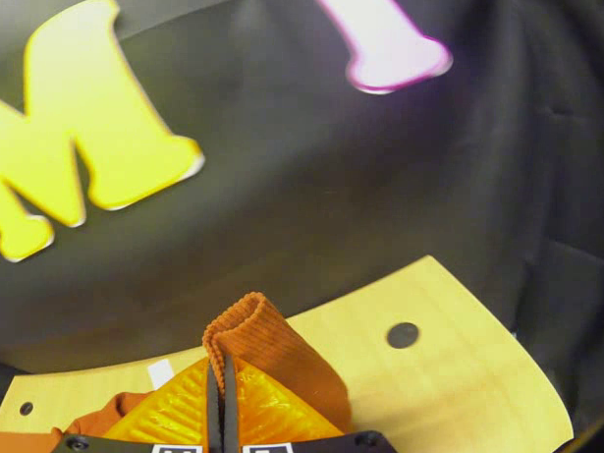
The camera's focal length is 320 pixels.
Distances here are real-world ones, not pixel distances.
How far is pixel 152,187 from pixel 432,363?
50.3 centimetres

Is pixel 219,35 at less than 24 centimetres from the camera? Return a boolean.
false

Which object lies further away from the lens, pixel 426,177 or pixel 432,363?
pixel 426,177

What is the distance between pixel 486,144 and pixel 263,378, measured point to point?
62.5 centimetres

Tell me the distance between pixel 391,139 and pixel 219,35.
31.0 centimetres

